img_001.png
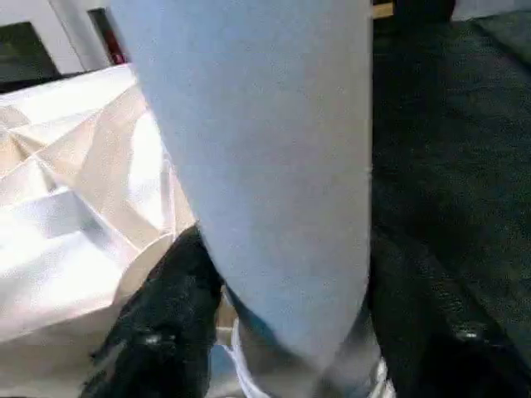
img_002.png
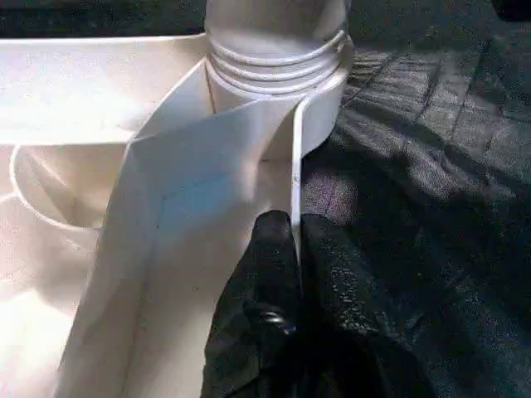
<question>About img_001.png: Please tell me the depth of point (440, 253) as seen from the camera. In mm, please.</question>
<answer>236</answer>
